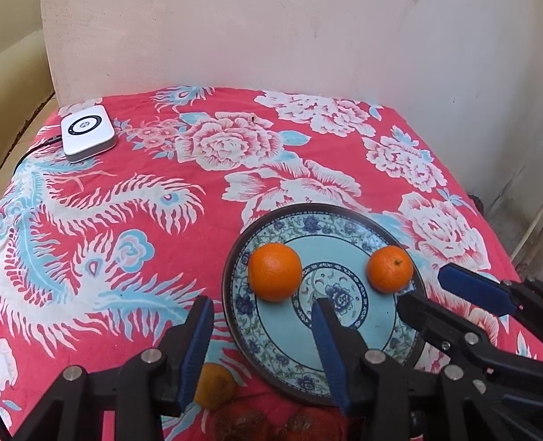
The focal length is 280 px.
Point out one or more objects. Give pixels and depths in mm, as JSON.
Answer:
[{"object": "blue-patterned plate", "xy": [357, 237], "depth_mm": 214}]

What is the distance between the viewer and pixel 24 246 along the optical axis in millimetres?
156

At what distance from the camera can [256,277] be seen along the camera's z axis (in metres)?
0.15

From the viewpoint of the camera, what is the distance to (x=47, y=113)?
1.27m

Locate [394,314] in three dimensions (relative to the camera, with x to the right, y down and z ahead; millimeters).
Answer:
(91, 68, 177)

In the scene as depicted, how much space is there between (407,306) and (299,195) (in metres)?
0.14

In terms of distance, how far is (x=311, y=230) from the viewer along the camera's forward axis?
21.2 centimetres

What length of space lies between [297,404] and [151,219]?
0.17m

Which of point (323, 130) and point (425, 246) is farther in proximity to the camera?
point (323, 130)

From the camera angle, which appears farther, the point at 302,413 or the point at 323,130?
the point at 323,130

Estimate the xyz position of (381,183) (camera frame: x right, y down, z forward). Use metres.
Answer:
(0.121, -0.042, 0.283)

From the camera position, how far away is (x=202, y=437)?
0.364ft

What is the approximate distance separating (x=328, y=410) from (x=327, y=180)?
0.20 m

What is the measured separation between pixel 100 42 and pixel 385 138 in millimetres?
414

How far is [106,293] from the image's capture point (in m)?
0.15

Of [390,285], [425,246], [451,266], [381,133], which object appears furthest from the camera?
[381,133]

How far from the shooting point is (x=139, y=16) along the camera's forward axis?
9.42 inches

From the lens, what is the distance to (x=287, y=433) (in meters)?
0.10
